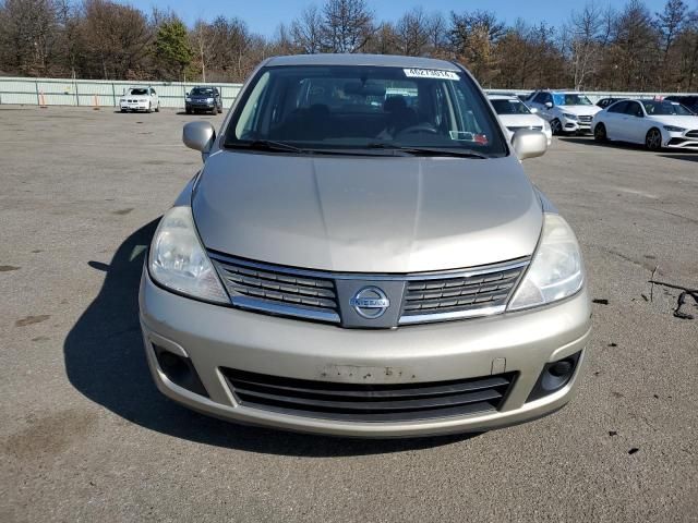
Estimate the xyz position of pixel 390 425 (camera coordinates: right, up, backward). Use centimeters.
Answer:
(15, -60, -214)

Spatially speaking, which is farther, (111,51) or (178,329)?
(111,51)

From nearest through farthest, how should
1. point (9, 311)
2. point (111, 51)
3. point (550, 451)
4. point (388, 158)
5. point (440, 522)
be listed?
point (440, 522) → point (550, 451) → point (388, 158) → point (9, 311) → point (111, 51)

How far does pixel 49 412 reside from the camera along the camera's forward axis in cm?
270

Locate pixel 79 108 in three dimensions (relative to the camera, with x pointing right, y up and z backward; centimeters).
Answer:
(-1803, 1024, -3938)

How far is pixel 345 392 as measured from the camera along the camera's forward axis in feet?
6.98

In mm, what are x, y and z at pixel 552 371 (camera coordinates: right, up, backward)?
(797, -430, -2311)

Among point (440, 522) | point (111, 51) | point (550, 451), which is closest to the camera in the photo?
point (440, 522)

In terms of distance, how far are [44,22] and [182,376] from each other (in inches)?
2556

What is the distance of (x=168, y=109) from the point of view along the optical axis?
4175 centimetres

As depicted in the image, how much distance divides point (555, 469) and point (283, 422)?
45.1 inches

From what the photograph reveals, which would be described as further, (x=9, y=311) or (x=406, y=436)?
(x=9, y=311)

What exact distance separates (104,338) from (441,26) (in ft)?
218

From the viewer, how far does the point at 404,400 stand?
2.16 m

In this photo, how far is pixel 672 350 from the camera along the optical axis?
3529 millimetres

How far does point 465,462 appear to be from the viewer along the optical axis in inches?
96.1

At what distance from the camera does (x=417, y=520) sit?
212cm

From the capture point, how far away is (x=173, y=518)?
6.86 feet

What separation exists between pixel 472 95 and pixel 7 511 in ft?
10.7

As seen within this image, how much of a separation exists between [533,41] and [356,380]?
2629 inches

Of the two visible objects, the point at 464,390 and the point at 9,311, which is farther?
the point at 9,311

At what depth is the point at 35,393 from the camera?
2848 mm

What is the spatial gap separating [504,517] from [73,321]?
2.85 m
